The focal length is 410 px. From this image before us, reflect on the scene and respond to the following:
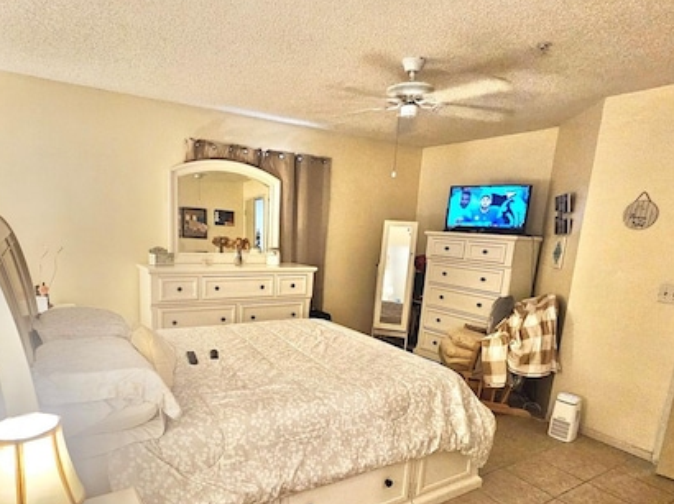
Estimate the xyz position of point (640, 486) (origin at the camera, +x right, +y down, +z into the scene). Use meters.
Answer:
(1.82, 1.45, 2.57)

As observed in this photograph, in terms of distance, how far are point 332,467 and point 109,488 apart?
0.88m

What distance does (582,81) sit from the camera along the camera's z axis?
2871mm

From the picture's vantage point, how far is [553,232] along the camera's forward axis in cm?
373

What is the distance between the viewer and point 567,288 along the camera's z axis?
134 inches

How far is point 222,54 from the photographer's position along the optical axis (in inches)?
98.3

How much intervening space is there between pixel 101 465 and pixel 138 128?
9.17 feet

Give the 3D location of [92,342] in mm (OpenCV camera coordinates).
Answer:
(-964, 357, 1493)

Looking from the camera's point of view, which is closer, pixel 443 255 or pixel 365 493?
pixel 365 493

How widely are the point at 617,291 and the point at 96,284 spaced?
12.8 ft

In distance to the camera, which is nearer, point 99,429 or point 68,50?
point 99,429

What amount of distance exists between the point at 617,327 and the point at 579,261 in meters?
0.53

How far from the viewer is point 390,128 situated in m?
4.17

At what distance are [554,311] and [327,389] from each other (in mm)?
2293

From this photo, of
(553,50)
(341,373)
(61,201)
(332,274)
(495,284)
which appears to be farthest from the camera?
(332,274)

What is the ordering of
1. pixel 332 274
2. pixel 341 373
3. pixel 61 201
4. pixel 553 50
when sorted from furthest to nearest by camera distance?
pixel 332 274
pixel 61 201
pixel 553 50
pixel 341 373

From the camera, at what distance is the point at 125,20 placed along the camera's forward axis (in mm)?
2100

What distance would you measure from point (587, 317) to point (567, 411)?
699mm

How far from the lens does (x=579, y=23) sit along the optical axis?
2136 mm

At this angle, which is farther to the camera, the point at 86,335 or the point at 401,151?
the point at 401,151

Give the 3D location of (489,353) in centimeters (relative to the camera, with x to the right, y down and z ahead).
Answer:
(116, 83, 333)

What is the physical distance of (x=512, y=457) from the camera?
2.77 metres

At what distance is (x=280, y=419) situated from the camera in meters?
1.56
